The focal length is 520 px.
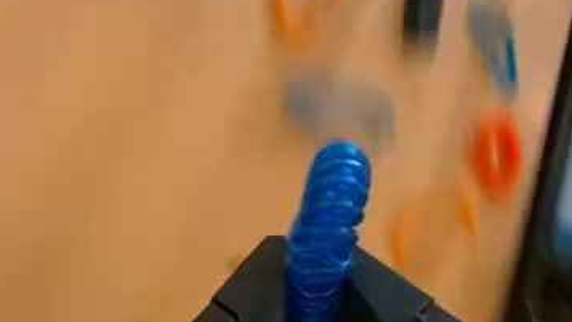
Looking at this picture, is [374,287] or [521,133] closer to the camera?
[374,287]

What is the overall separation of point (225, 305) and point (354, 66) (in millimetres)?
284

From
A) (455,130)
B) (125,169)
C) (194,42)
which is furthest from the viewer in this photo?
(455,130)

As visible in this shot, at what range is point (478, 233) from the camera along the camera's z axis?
37.0 cm

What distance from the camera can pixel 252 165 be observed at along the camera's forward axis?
0.962ft

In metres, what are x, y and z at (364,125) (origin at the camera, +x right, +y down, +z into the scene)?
(0.049, -0.022, 0.336)

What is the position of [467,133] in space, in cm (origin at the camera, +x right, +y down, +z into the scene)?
(12.9, -1.9, 37.9)

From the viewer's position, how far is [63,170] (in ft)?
0.80

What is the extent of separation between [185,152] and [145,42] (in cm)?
6.3

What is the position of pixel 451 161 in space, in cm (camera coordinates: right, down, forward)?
(11.4, 0.0, 36.7)

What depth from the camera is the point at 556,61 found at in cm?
44.3

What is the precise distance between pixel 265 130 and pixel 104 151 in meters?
0.09

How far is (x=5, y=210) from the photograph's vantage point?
230mm

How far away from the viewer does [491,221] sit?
14.85 inches

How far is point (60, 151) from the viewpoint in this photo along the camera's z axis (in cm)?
24.5

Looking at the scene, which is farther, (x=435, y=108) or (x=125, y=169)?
(x=435, y=108)

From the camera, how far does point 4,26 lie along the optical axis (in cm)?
24.1

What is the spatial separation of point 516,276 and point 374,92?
17.1 centimetres

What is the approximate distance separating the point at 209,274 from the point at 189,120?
83 mm

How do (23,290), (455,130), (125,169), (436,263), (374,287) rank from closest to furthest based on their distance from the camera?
(374,287)
(23,290)
(125,169)
(436,263)
(455,130)

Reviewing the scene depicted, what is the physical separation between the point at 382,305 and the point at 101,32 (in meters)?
0.24

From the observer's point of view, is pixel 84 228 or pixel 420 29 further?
pixel 420 29

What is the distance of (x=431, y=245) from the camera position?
347 mm
